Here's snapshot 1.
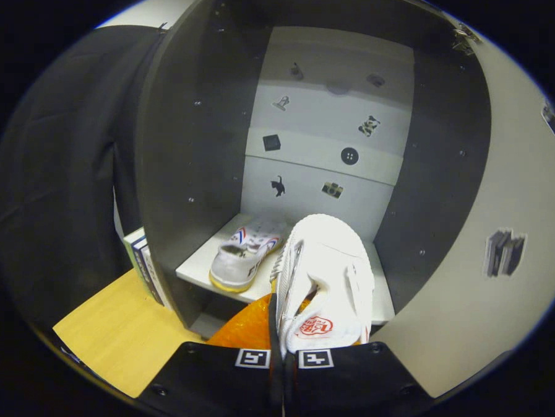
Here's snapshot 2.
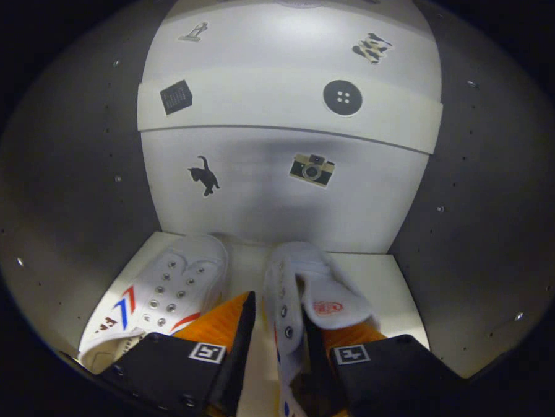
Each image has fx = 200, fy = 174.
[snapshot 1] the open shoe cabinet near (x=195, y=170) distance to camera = 28 cm
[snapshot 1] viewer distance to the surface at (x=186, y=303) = 32 cm
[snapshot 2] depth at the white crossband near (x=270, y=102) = 17 cm
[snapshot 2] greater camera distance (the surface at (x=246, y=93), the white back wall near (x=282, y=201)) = The white back wall near (x=282, y=201)
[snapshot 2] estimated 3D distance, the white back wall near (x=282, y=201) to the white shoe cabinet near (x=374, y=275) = 15 cm
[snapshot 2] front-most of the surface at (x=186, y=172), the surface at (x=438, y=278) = The surface at (x=438, y=278)
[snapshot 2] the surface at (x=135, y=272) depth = 19 cm
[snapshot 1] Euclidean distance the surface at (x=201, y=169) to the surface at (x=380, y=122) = 37 cm
